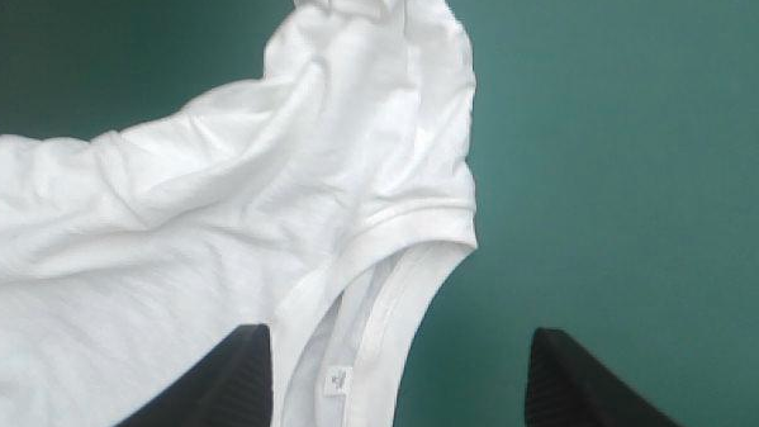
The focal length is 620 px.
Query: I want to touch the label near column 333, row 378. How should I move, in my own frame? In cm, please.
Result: left: 3.3 centimeters / down: 13.2 centimeters / forward: 17.9 centimeters
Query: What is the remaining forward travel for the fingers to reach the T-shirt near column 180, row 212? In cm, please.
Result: 22.5 centimeters
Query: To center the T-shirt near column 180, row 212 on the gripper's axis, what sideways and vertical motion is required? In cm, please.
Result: left: 12.1 centimeters / down: 5.4 centimeters
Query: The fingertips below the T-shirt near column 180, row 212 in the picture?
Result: yes
